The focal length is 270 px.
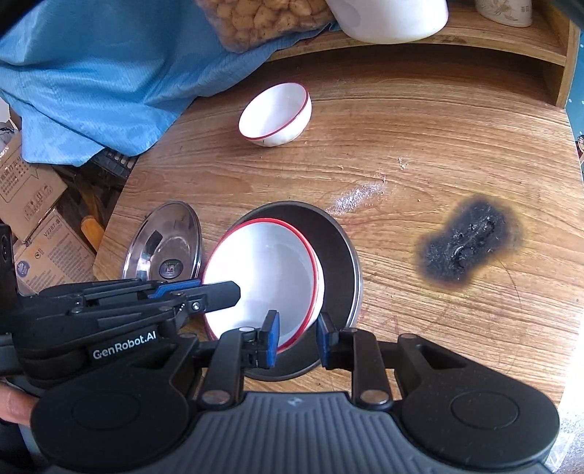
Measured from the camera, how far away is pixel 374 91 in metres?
0.250

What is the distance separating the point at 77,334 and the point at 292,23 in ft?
1.049

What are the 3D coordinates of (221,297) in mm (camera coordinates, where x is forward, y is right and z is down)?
(155, -44, 26)

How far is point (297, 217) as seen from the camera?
178mm

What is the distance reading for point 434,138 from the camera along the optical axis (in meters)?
0.203

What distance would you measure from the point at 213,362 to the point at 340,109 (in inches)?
11.00

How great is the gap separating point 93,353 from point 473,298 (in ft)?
0.719

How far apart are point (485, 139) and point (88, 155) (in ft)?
1.989

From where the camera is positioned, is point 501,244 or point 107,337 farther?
point 501,244

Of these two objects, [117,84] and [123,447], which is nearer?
[123,447]

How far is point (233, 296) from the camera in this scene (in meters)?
0.159

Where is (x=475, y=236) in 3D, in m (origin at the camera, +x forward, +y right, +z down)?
(0.167, 0.131, -0.013)

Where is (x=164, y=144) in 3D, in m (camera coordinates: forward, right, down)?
(0.437, -0.249, -0.205)

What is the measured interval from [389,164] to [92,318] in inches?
9.42

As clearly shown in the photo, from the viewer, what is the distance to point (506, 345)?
134mm

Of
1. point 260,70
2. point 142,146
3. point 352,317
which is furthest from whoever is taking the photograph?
point 142,146

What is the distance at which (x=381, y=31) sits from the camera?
16.0 centimetres

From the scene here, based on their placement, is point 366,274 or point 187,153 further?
point 187,153

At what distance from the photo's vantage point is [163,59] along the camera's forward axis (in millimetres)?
352

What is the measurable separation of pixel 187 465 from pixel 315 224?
0.496 feet

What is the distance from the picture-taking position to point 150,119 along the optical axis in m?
0.446

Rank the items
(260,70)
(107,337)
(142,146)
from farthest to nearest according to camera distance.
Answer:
(142,146) > (260,70) > (107,337)

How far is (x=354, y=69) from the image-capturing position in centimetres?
27.4
